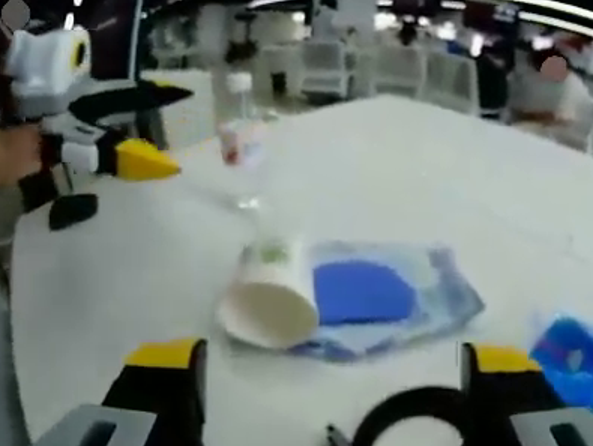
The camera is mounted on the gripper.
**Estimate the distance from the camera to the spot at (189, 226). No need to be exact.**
Close to 16 inches.

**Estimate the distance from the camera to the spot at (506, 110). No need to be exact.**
Close to 71 inches.

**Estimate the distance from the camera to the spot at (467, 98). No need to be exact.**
Close to 71 inches.

